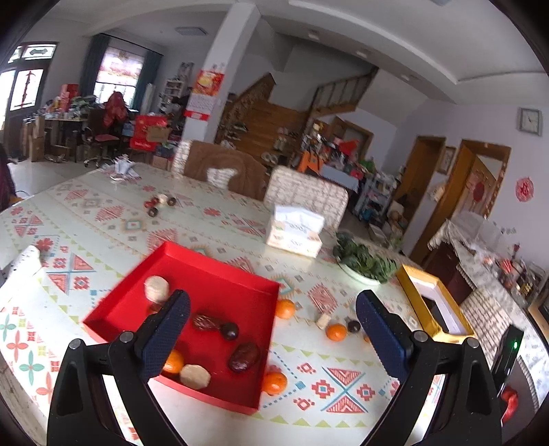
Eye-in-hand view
Is the yellow box at x=425, y=282 most distant from the left or right edge of the photo?
A: right
B: left

B: left

If the orange at x=275, y=383 rested centered on top of the tissue box at x=292, y=237, would it hide the tissue box at x=292, y=237 from a camera looking straight down?
A: no
B: yes

A: no

